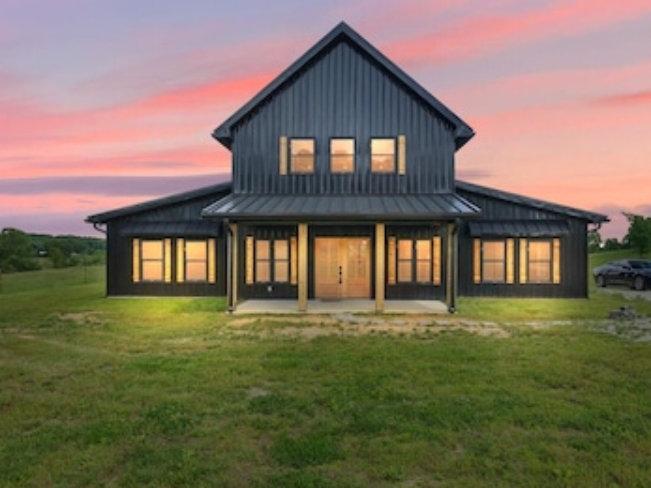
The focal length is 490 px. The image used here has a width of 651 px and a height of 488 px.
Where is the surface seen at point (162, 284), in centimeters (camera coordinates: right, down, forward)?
(-724, 182, 2203)

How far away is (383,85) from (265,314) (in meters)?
10.6

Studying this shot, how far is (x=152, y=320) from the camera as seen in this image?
1555 centimetres

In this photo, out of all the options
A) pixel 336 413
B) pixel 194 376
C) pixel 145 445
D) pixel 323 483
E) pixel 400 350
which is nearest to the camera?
pixel 323 483

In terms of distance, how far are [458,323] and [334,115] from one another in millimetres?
10252

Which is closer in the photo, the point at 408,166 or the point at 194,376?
the point at 194,376

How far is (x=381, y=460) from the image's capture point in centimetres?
511

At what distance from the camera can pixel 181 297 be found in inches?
849

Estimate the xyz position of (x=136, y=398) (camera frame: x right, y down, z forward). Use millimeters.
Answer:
(-2829, 2322, 7346)

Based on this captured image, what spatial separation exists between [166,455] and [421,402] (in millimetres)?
3536

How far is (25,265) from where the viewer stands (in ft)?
225

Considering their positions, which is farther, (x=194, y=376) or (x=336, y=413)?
(x=194, y=376)

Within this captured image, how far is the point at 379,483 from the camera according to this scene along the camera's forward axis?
4647 mm

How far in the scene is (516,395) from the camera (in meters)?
7.25

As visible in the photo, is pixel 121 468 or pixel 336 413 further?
pixel 336 413

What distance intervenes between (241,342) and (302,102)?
11987 mm

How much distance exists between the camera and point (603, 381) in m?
7.93

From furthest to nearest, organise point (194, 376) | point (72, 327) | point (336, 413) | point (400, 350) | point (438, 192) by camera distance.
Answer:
point (438, 192) → point (72, 327) → point (400, 350) → point (194, 376) → point (336, 413)

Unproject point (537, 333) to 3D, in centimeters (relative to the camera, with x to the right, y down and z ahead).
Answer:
(547, 230, 1253)

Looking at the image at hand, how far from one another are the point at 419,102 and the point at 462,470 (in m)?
17.5

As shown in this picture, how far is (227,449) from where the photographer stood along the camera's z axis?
5.48 metres

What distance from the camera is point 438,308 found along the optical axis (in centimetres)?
1775

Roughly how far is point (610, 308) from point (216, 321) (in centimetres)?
1392
